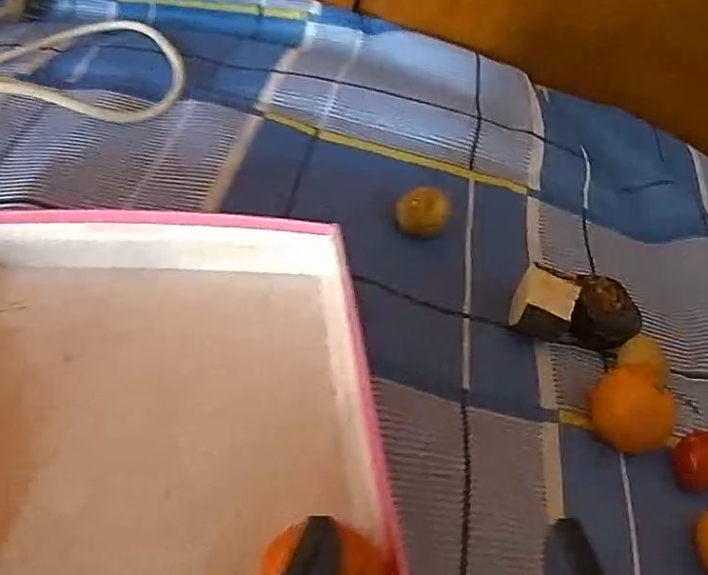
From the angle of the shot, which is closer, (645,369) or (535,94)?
(645,369)

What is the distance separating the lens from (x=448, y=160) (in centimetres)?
34.8

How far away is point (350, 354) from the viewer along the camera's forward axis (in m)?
0.21

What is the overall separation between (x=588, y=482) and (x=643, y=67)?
0.37 meters

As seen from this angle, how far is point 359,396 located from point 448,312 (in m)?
0.09

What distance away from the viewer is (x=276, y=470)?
0.20 meters

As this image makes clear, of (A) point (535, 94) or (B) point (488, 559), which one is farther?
(A) point (535, 94)

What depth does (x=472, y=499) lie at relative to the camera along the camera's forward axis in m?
0.21

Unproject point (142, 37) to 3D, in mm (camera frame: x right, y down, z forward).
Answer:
(-153, -180, 370)

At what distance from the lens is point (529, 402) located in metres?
0.25

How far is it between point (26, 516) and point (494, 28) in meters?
0.44

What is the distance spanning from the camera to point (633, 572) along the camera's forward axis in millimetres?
197

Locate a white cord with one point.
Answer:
(66,68)

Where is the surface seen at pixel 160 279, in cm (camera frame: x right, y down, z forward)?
(-8.3, -0.5, 24.1)

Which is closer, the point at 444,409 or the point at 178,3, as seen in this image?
the point at 444,409

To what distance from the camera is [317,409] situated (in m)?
0.22

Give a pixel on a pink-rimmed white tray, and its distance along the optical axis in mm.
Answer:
[131, 257], 237 mm

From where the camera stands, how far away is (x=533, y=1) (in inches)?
15.90

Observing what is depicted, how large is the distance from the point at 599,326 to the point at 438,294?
0.08 m
